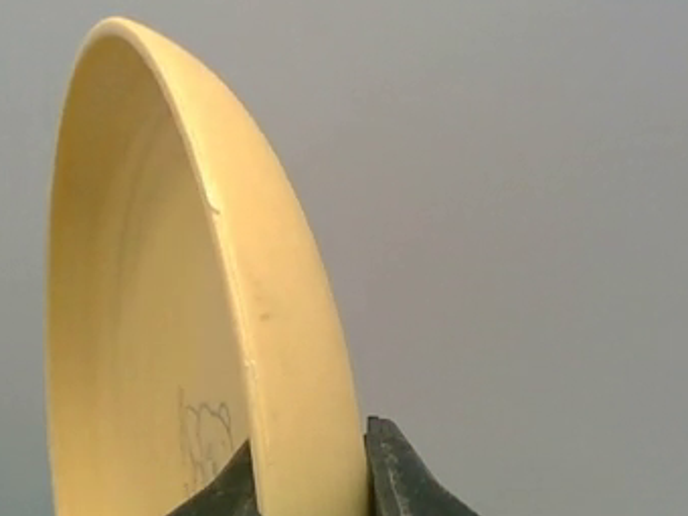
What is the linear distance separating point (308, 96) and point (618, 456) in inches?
8.86

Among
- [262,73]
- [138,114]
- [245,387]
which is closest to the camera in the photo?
[245,387]

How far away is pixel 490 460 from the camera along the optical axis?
384 millimetres

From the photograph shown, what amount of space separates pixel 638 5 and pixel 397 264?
0.499 feet

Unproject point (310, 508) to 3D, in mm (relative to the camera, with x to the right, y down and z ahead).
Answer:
(-4, 32, 100)

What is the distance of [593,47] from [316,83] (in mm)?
124

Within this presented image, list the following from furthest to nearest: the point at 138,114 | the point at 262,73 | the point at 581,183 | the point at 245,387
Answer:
1. the point at 262,73
2. the point at 581,183
3. the point at 138,114
4. the point at 245,387

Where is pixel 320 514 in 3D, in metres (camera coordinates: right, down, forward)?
(-0.003, 0.033, 0.101)

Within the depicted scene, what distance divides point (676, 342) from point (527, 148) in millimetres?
112

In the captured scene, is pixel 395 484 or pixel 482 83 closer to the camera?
pixel 395 484

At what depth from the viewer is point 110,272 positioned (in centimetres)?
25.5

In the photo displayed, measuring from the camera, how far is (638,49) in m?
0.35

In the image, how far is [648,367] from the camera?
0.36 m

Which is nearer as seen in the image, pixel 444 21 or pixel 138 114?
pixel 138 114

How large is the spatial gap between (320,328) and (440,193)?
266 millimetres

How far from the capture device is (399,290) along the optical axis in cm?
38.2

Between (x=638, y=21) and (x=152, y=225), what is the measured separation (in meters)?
0.23

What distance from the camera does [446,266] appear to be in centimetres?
37.6

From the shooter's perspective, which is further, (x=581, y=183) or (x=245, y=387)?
(x=581, y=183)

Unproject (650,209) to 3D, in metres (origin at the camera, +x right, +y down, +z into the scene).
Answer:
(0.136, -0.021, 0.357)

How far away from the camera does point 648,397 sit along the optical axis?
1.203ft

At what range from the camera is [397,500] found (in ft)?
0.32

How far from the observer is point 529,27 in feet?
1.18
